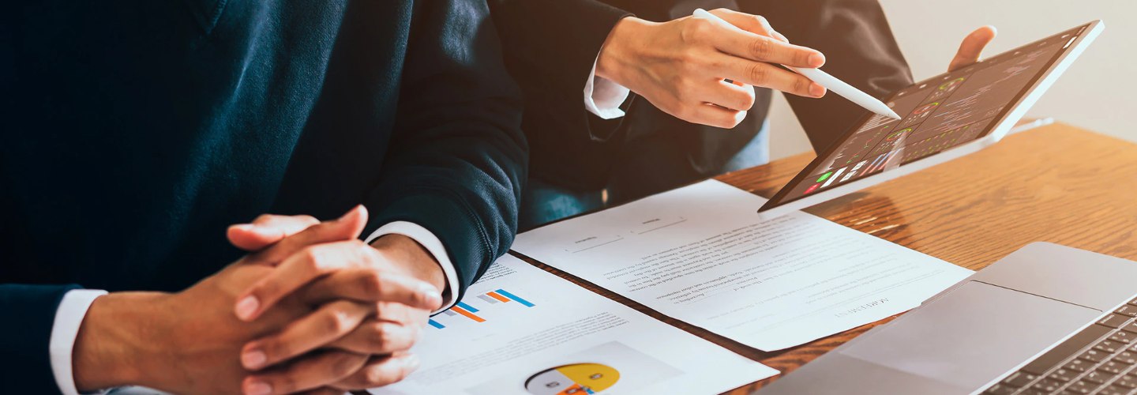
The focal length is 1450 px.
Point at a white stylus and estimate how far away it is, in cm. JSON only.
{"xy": [823, 79], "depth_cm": 97.4}
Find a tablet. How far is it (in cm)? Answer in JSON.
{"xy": [936, 120], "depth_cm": 100.3}
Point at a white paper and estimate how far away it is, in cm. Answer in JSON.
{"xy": [741, 265], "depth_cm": 98.1}
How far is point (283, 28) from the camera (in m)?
0.96
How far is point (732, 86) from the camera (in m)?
1.02
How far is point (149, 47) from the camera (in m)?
0.89
